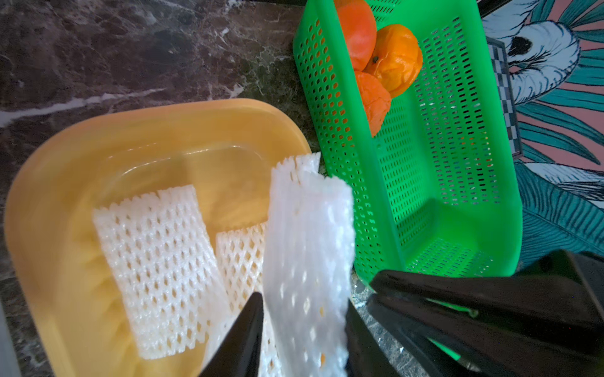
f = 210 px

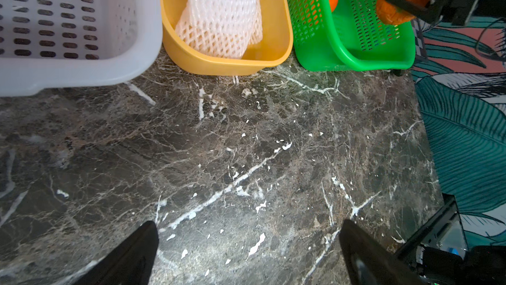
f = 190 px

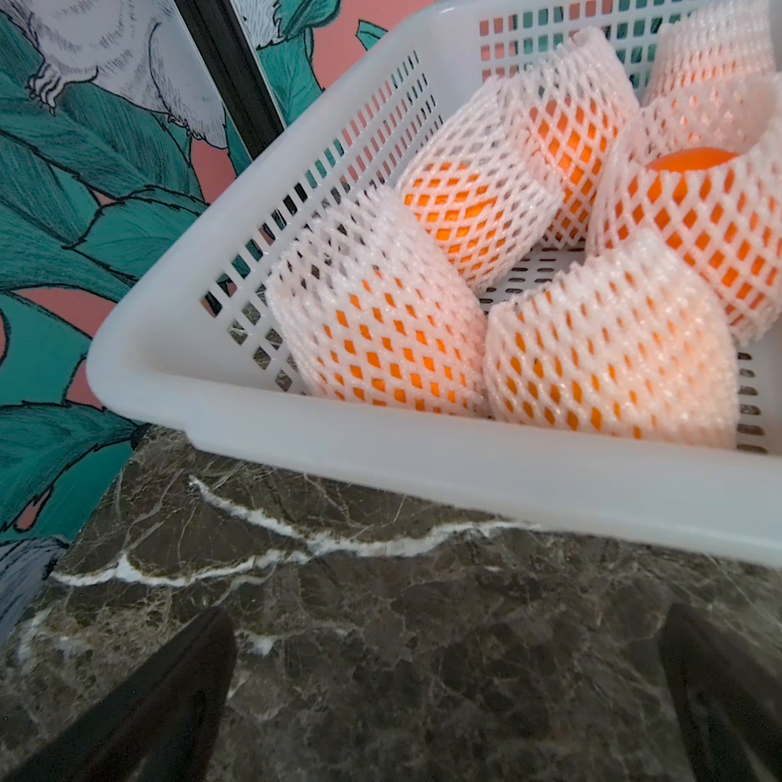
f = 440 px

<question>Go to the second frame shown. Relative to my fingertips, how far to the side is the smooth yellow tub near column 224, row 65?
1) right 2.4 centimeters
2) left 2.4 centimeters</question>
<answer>2</answer>
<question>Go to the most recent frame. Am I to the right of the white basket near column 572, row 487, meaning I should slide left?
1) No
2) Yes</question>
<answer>1</answer>
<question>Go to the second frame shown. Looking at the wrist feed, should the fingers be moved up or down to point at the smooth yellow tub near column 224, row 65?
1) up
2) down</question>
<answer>1</answer>
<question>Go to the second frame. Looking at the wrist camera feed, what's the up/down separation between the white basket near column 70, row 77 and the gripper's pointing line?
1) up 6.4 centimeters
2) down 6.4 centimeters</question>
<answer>1</answer>
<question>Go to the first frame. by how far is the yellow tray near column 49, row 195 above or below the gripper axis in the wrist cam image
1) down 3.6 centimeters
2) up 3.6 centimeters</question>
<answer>2</answer>
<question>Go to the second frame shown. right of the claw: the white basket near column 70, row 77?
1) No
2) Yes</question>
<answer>1</answer>
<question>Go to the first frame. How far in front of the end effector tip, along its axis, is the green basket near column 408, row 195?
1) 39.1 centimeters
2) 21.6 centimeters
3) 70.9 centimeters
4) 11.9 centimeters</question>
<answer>2</answer>
